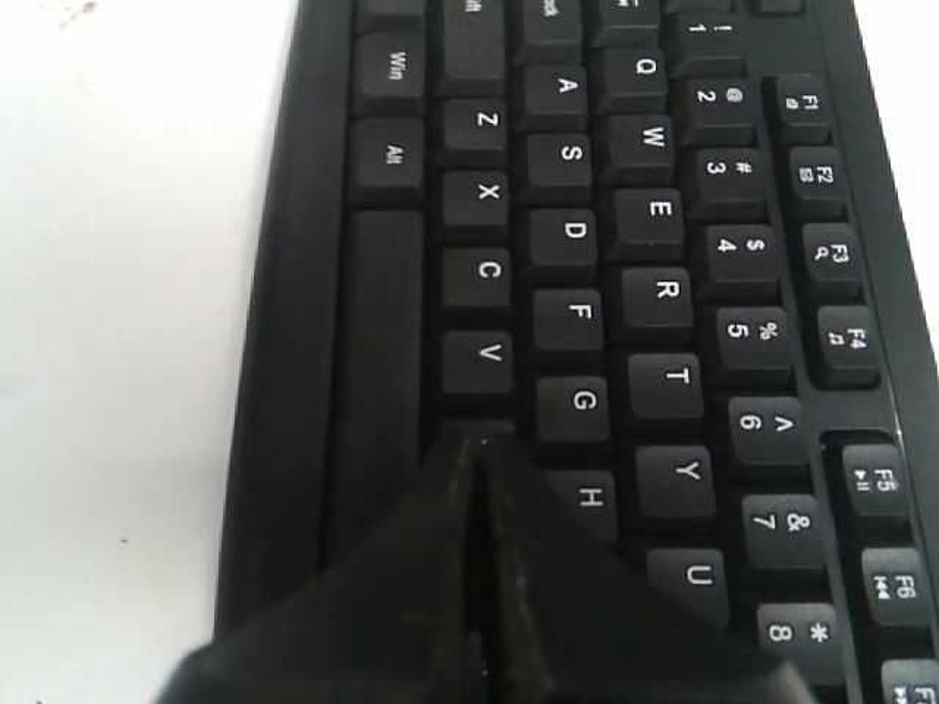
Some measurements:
In the pointing direction, the distance still to close between the jaws and the keyboard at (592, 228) is 5.3 cm.
You point straight at the keyboard after moving 2.6 cm to the right and 3.8 cm up.
